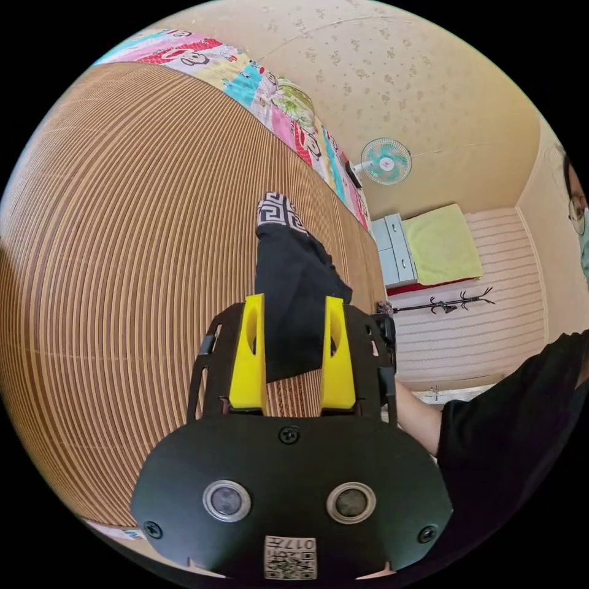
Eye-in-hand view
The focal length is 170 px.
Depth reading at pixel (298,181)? 49.5 centimetres
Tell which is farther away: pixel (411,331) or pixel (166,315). pixel (411,331)
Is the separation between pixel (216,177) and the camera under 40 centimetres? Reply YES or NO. YES
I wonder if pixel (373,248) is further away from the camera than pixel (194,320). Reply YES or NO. YES
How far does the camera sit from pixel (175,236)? 19.3 centimetres
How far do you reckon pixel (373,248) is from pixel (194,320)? 126.0 centimetres
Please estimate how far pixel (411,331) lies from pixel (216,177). 296.3 centimetres
